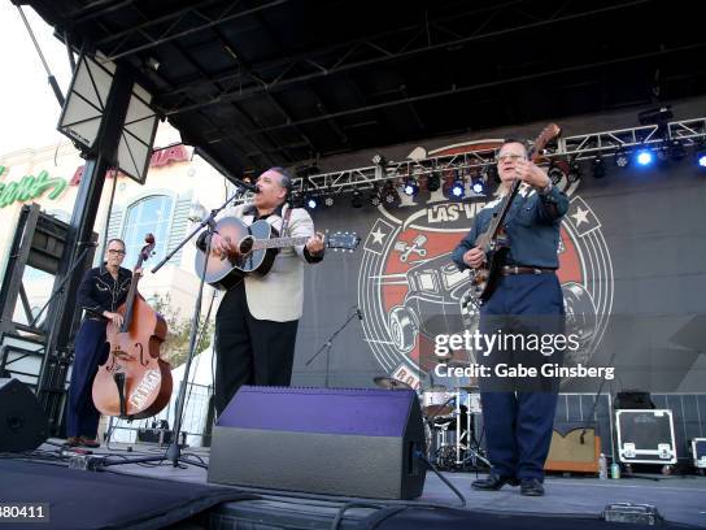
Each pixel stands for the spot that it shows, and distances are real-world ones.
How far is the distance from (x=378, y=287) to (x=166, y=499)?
287 inches

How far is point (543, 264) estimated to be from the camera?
117 inches

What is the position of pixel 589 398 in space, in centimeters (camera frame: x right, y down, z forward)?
(318, 179, 718)

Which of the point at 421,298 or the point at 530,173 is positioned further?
the point at 421,298

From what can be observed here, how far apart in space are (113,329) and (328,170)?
583 cm

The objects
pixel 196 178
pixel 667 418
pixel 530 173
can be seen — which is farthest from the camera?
pixel 196 178

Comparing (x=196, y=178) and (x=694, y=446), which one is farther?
(x=196, y=178)

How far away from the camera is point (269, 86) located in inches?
303

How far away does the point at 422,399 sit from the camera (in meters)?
7.08

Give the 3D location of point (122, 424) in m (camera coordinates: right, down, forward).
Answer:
(-5.29, 3.65, 12.17)

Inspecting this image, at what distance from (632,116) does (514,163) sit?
20.9ft

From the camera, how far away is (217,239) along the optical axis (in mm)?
3408

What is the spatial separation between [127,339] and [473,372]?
14.5 ft

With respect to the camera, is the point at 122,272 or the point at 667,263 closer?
the point at 122,272

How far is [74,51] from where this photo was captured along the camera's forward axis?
7201 millimetres

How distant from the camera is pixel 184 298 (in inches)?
761

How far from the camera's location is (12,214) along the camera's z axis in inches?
894

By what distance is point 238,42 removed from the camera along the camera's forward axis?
291 inches

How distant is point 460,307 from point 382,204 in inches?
87.7

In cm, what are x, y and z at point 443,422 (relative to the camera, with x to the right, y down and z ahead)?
(113, 197, 666)

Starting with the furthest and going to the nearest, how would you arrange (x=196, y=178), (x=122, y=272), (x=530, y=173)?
(x=196, y=178)
(x=122, y=272)
(x=530, y=173)

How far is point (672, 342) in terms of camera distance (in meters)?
6.93

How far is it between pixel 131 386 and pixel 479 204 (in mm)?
5949
